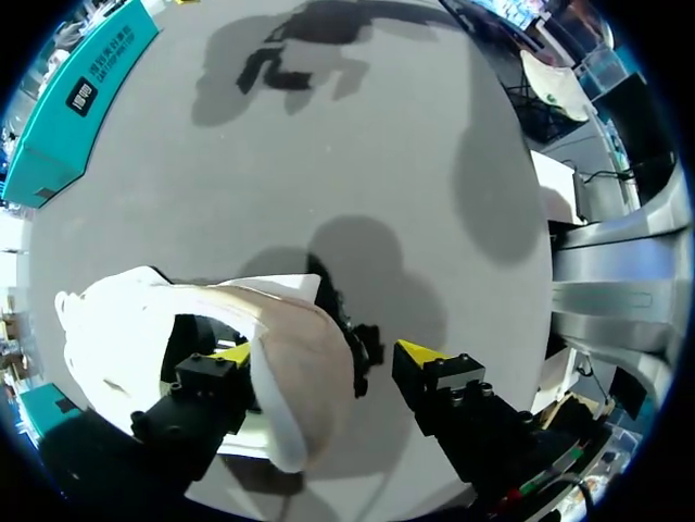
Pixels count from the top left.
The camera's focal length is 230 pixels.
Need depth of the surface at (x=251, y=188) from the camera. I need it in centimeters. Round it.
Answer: 17 cm
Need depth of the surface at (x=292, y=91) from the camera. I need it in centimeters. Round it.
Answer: 18 cm
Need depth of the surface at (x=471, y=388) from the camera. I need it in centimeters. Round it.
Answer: 6 cm
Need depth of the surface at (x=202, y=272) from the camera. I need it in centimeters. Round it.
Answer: 16 cm
